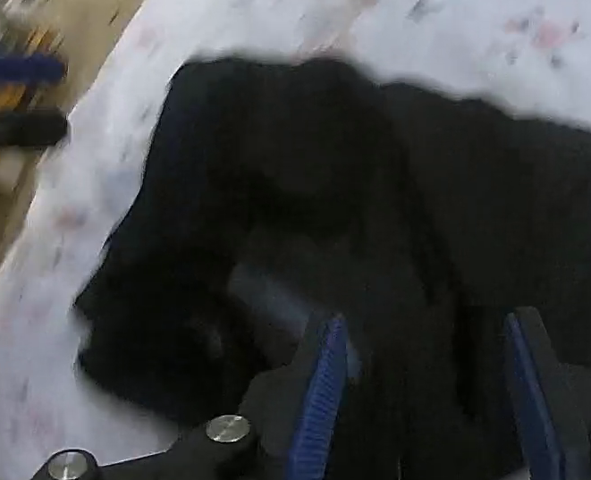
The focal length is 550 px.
Prompt: Which one is farther, camera-wise: the spot at pixel x=193, y=119 or the spot at pixel x=503, y=284?
Response: the spot at pixel x=193, y=119

Prompt: In this image, is the spot at pixel x=158, y=366 over 100 millimetres away from the camera?
Response: yes

Prompt: Length of the straight line joining the spot at pixel x=553, y=141 and the spot at pixel x=503, y=284?
Response: 58 millimetres

Prompt: I want to know how far the spot at pixel x=578, y=46 is from the camera.
Response: 214 millimetres

